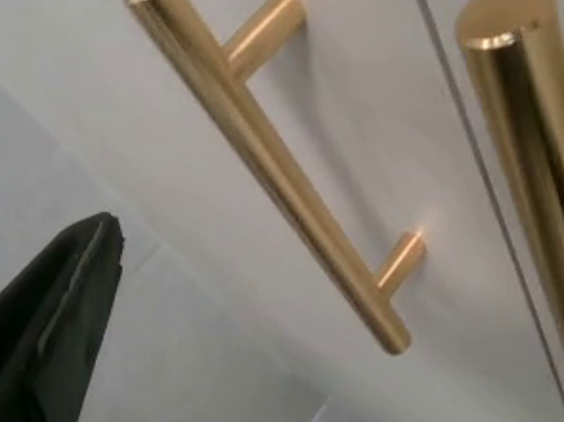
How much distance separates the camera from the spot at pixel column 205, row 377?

Roughly 72.0 centimetres from the viewpoint.

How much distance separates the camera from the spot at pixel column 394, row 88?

Roughly 17.8 centimetres from the viewpoint.

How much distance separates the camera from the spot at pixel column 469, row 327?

Roughly 28.0 centimetres from the viewpoint.

